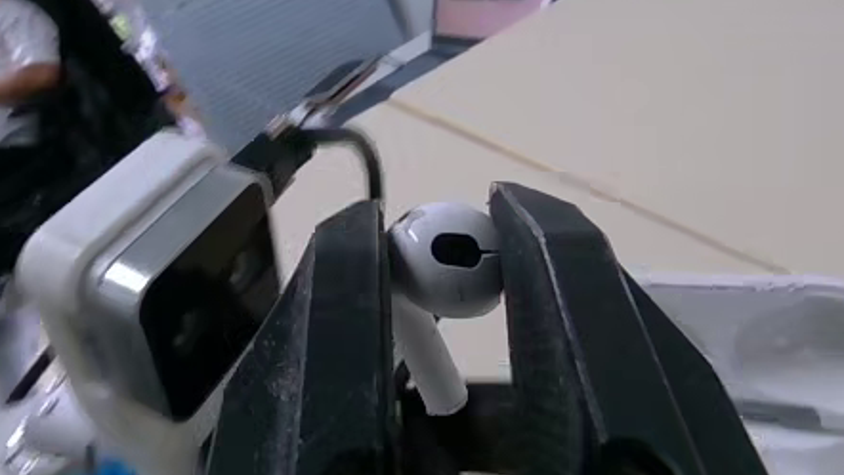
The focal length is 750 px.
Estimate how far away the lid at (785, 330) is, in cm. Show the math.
Physical size ~ 2.0 cm
Opposite edges: (784, 425), (787, 278)
Size in the image = sqrt((787 - 784)**2 + (425 - 278)**2) = 147 px
Distance = focal length * physical size / size in the image = 750 * 2.0 / 147 = 10.2 cm
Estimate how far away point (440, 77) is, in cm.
76.7
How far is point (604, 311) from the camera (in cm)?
7.1
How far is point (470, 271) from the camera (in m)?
0.096
